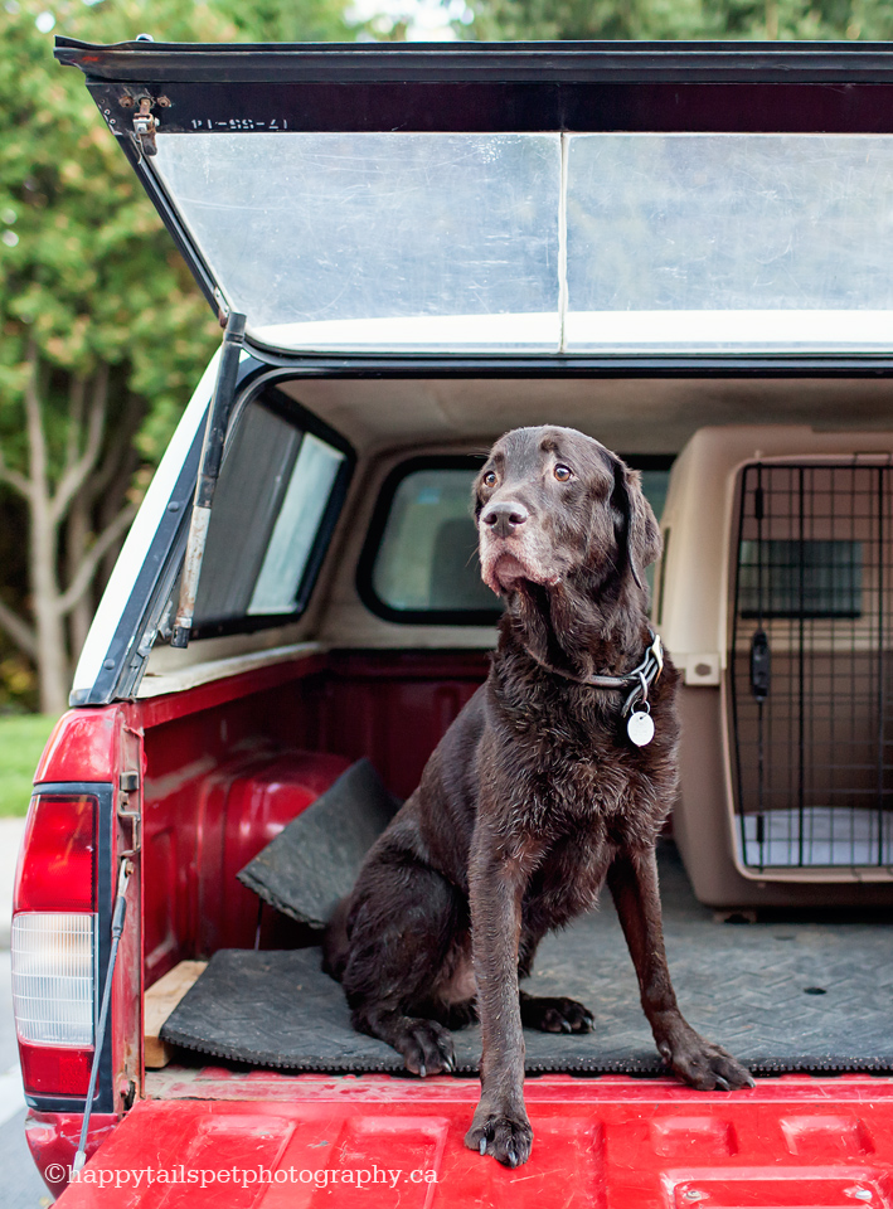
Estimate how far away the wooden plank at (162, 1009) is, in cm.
234.4
